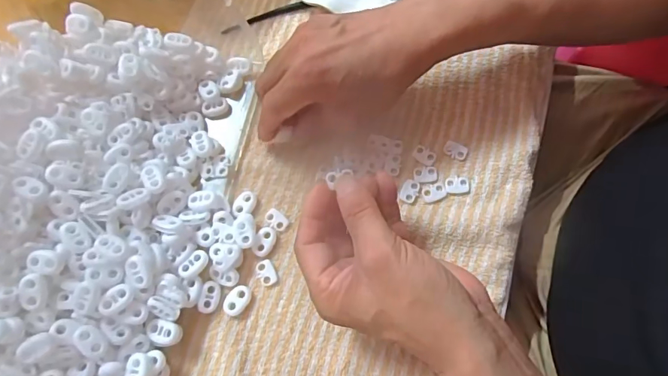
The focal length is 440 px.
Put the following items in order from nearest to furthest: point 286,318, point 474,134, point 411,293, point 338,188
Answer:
1. point 411,293
2. point 338,188
3. point 286,318
4. point 474,134

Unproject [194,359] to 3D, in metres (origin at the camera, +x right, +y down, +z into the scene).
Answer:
(-0.098, 0.121, 0.314)

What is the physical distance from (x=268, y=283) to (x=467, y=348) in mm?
153

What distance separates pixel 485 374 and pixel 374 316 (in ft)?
0.209

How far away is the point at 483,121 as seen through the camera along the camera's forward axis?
1.189 feet

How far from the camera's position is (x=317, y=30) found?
30.0 centimetres

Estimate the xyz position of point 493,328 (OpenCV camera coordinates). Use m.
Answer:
(0.089, 0.078, 0.243)

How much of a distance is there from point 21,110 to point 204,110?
0.120 m

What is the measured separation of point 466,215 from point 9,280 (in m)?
0.306

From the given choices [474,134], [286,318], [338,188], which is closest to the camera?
[338,188]

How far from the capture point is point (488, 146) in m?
0.351

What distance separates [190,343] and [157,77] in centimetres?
19.7

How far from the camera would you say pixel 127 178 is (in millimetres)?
315

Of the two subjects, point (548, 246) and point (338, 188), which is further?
point (548, 246)

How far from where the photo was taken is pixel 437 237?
0.328 meters

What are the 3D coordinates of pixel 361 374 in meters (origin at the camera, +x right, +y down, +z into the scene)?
(0.019, 0.128, 0.303)

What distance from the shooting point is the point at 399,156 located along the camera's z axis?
0.351 meters

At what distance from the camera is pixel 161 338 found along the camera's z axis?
298 mm

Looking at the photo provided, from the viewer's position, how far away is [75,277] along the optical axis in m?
0.295

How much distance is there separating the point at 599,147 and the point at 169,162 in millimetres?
377

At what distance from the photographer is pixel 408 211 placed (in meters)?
0.336

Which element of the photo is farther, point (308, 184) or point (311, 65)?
point (308, 184)

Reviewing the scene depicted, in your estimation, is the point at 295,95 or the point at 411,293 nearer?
the point at 411,293
